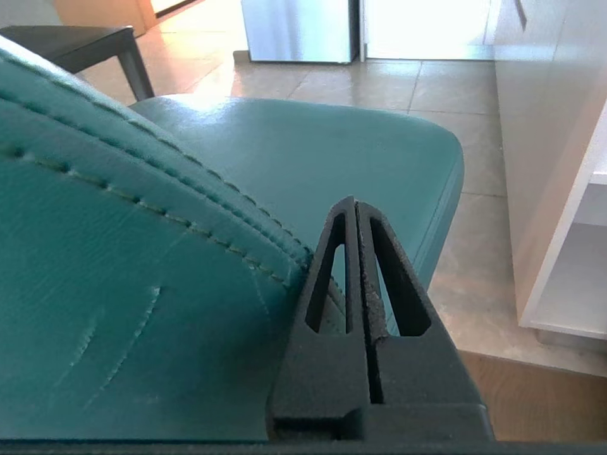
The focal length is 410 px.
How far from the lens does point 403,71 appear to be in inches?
86.18

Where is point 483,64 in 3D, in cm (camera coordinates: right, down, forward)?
(98.6, -89.2, 216.9)

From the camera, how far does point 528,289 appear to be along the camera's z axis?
76.1 cm

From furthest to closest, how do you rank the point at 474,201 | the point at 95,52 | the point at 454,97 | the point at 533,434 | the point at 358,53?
the point at 358,53 → the point at 454,97 → the point at 474,201 → the point at 95,52 → the point at 533,434

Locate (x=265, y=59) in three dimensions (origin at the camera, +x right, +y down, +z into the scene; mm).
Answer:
(-227, -1032, 2492)

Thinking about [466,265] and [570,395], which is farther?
[466,265]

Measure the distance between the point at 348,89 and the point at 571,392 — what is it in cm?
166.5

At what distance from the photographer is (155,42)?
294.5 cm

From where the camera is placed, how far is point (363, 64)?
2.306m

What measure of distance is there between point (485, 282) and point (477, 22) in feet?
5.317

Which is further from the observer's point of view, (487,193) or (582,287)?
(487,193)

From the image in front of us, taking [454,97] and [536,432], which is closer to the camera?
[536,432]

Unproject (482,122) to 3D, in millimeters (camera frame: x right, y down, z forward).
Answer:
(751, -442, 1667)

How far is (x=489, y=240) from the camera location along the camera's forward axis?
112.5 centimetres

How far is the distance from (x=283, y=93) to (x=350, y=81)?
14.68 inches

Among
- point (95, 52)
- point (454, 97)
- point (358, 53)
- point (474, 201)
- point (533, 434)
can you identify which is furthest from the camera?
point (358, 53)

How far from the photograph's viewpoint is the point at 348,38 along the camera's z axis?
7.326ft

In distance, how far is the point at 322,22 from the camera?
2233 mm

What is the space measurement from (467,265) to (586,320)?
1.100 ft

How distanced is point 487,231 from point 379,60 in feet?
5.112

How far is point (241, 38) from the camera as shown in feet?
9.477

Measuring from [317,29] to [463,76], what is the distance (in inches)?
33.23

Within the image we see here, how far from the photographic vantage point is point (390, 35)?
2.235 meters
